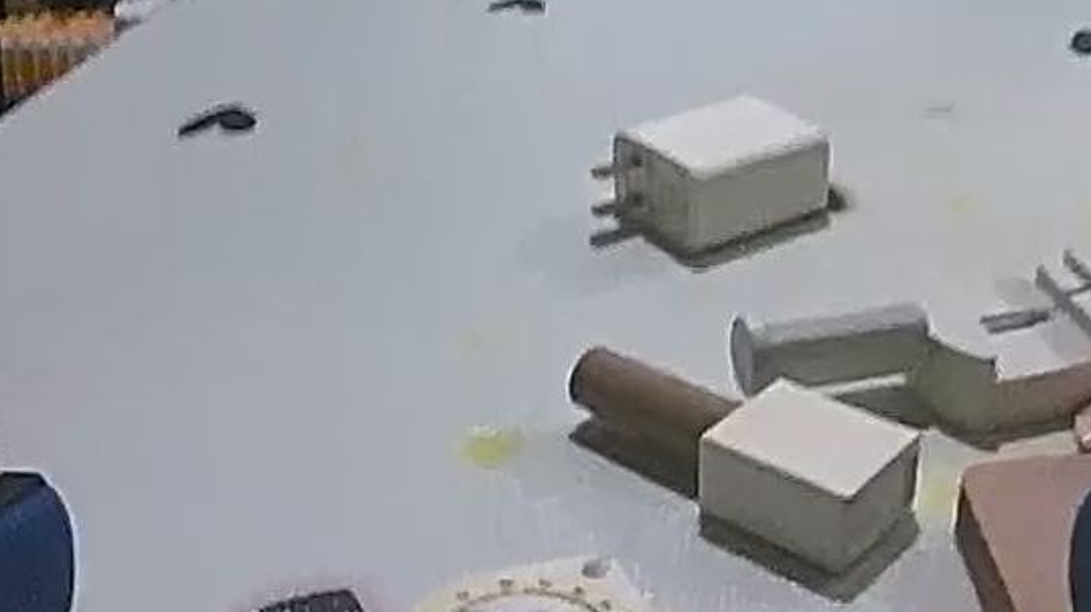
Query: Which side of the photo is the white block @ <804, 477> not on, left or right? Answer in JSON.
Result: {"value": "left"}
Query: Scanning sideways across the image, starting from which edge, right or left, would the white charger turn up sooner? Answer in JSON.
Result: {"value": "right"}
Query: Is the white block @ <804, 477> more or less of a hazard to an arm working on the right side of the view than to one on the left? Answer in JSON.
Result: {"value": "more"}
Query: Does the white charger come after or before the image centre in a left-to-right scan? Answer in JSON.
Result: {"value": "after"}
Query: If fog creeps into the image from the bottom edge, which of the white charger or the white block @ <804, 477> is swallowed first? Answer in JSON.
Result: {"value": "the white block"}
